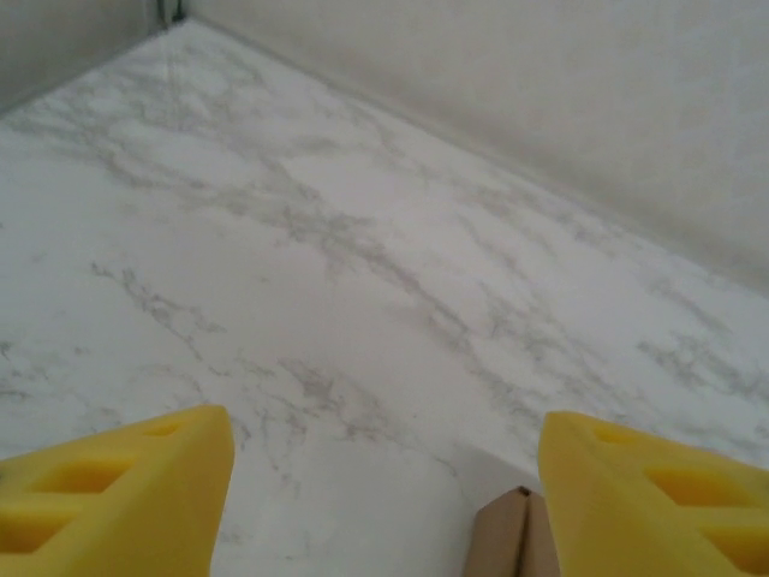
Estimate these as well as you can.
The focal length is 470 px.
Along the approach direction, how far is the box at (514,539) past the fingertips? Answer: 67 mm.
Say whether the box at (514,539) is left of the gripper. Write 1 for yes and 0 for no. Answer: 0
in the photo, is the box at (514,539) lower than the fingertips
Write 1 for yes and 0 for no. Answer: 1.
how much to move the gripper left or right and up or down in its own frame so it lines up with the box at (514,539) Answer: Right by 61 mm, down by 142 mm.
